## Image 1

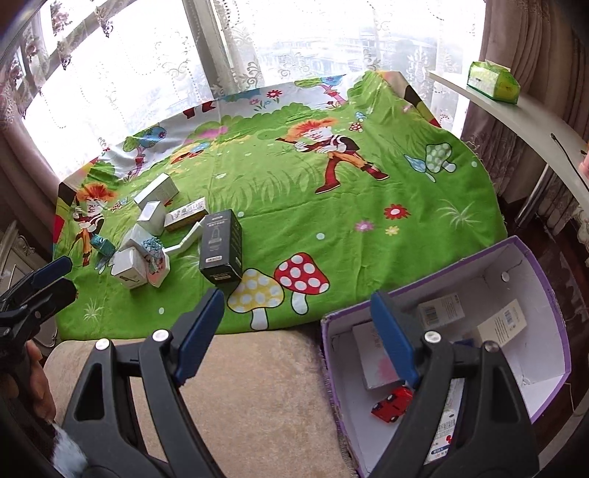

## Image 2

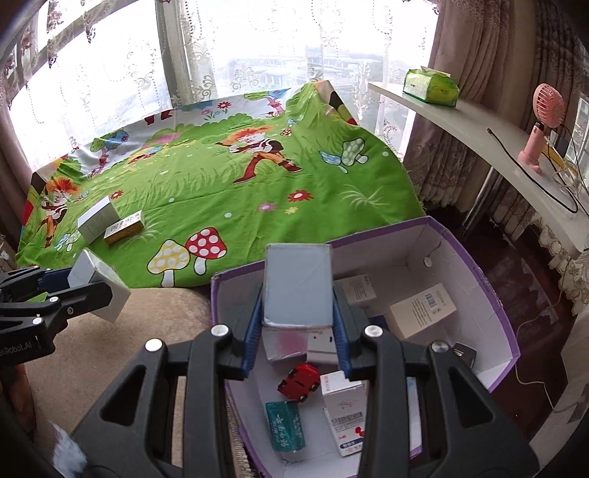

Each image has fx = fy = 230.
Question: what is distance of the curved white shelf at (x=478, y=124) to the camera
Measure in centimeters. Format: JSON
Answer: {"estimate_cm": 37.3}

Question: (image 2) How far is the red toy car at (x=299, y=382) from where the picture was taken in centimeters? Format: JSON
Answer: {"estimate_cm": 21.8}

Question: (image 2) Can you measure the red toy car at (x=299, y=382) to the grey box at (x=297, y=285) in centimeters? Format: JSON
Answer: {"estimate_cm": 19.2}

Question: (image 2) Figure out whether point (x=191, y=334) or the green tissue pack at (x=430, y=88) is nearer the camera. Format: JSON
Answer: {"estimate": "point (x=191, y=334)"}

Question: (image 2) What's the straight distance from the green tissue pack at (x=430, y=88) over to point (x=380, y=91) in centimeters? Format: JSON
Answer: {"estimate_cm": 14.9}

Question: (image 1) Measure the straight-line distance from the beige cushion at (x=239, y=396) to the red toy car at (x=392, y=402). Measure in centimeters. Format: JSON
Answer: {"estimate_cm": 18.6}

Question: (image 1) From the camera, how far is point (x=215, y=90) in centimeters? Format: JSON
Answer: {"estimate_cm": 56.9}

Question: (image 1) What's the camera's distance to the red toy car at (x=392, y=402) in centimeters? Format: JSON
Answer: {"estimate_cm": 19.2}

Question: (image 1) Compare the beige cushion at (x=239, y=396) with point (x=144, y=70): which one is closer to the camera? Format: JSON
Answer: {"estimate": "beige cushion at (x=239, y=396)"}

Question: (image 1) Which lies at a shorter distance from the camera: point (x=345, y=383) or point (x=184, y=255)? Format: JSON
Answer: {"estimate": "point (x=345, y=383)"}

